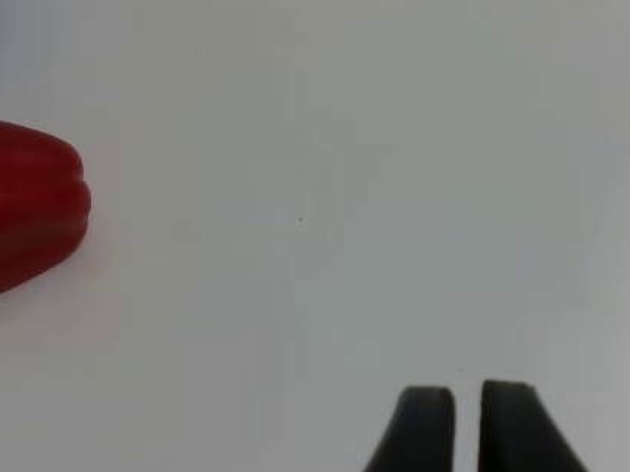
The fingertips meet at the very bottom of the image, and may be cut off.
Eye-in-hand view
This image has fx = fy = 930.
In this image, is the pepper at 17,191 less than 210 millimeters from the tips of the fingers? no
